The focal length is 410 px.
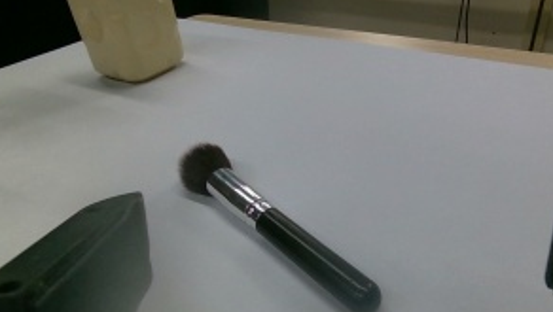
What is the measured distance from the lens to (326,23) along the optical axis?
172.3 cm

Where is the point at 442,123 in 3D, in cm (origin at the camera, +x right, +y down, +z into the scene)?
(12.9, -2.5, 31.2)

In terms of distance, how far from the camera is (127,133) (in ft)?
1.183

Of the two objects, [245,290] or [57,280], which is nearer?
[57,280]

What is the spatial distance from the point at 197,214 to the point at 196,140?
9.3 centimetres

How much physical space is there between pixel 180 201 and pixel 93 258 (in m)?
0.205

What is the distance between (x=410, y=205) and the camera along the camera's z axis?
0.783ft

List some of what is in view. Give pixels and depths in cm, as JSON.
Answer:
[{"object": "makeup brush", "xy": [277, 227], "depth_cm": 21.5}]

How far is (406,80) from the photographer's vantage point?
1.267 ft

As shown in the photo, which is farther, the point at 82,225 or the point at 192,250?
the point at 192,250

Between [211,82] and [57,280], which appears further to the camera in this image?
[211,82]

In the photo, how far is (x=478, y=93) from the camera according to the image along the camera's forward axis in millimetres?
347

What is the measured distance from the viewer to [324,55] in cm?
46.5

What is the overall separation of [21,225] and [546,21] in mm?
1507

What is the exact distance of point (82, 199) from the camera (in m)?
0.287

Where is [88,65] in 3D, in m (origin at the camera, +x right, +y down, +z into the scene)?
(-0.229, -0.110, 0.527)

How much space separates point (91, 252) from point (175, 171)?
0.778ft

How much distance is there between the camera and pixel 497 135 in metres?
0.289
